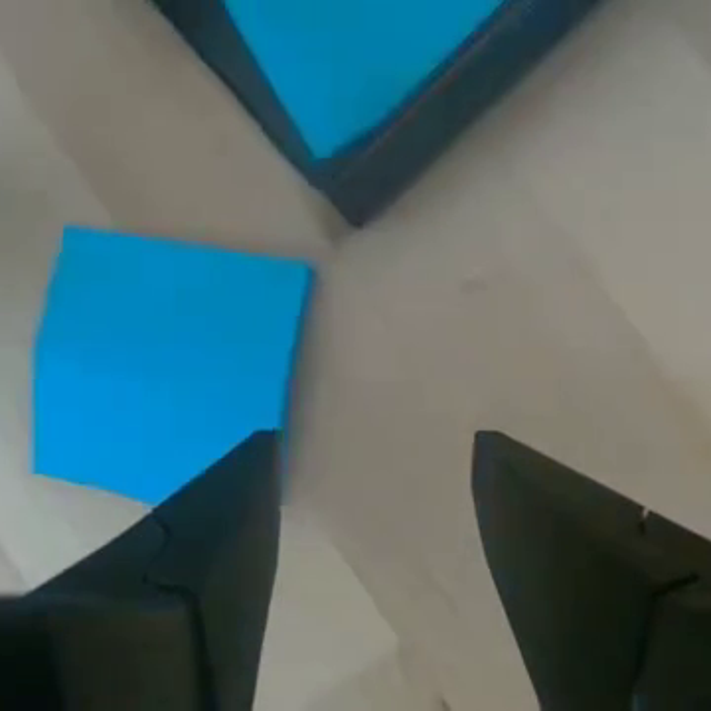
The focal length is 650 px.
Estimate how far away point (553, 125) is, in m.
0.155
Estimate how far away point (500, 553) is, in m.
0.093
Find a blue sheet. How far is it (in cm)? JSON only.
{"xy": [170, 318], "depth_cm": 17.5}
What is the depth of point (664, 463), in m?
0.155
